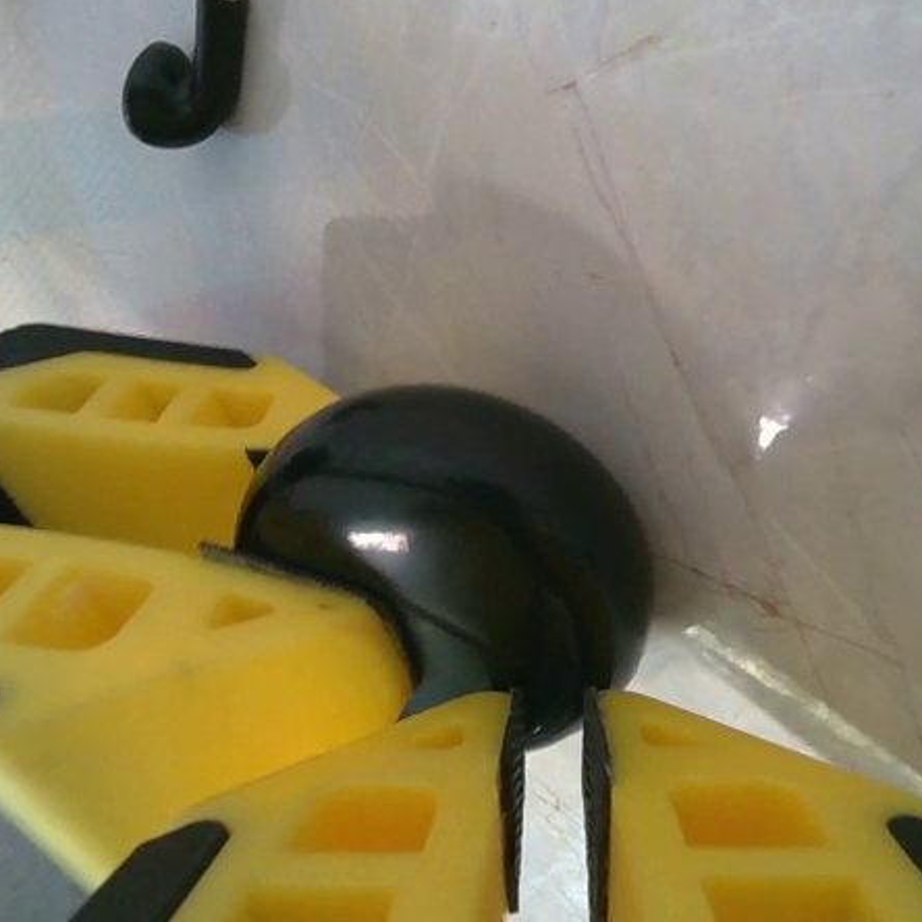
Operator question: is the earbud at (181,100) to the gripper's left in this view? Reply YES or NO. YES.
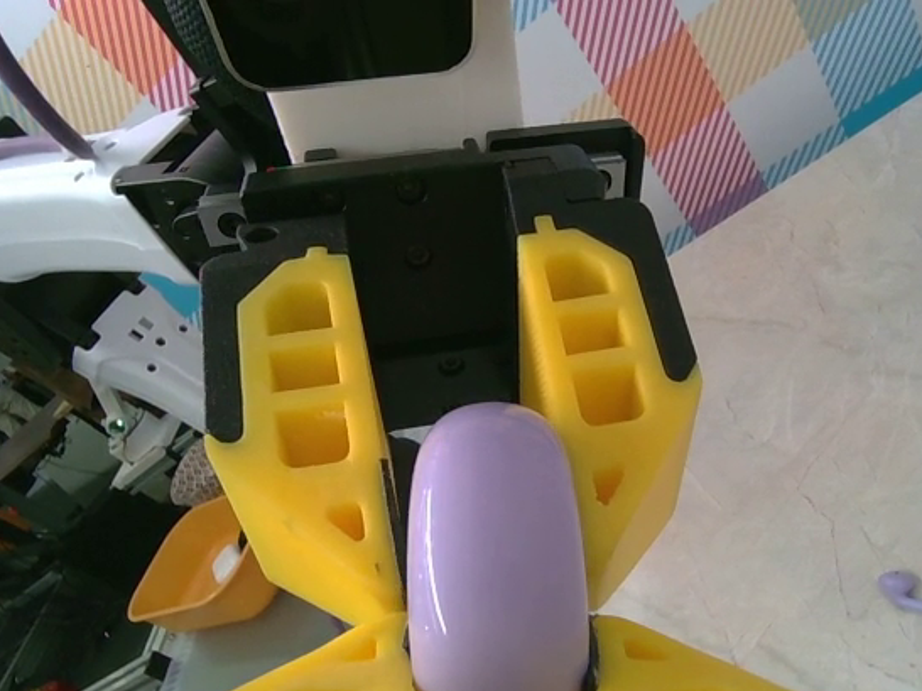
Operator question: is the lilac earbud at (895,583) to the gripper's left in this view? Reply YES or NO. NO.
